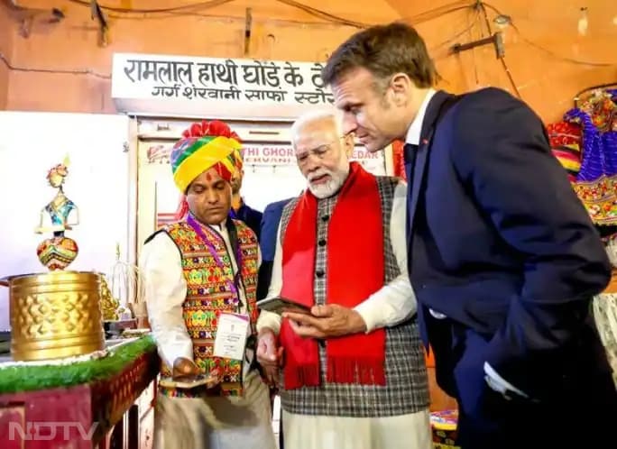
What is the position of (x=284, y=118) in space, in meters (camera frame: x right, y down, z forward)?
(-0.17, -0.75, 3.64)

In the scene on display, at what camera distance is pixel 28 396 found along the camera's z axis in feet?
3.04

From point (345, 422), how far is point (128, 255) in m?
2.21

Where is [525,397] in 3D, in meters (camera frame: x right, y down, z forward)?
(0.37, 0.30, 0.88)

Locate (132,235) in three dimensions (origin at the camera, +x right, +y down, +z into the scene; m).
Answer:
(-1.14, 0.07, 3.31)

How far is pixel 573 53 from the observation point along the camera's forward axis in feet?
14.0

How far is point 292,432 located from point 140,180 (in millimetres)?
2489

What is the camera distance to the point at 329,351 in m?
1.39

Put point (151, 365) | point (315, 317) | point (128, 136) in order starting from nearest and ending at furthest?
1. point (315, 317)
2. point (151, 365)
3. point (128, 136)

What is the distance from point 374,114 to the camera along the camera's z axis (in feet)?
3.92

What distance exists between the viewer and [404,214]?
1521 mm

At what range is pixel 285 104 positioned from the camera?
11.4 ft

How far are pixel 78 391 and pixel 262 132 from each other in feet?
9.49

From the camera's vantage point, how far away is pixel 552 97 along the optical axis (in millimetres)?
4172

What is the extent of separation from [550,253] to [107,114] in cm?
312

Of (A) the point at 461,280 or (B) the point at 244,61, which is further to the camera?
(B) the point at 244,61

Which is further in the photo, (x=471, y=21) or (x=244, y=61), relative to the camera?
(x=471, y=21)

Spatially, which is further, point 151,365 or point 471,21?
point 471,21

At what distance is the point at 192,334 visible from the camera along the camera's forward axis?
151 cm

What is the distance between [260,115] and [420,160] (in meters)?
2.69

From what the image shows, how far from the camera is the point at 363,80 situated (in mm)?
1184

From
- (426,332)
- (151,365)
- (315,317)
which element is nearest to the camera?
(426,332)

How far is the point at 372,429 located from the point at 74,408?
0.75 m
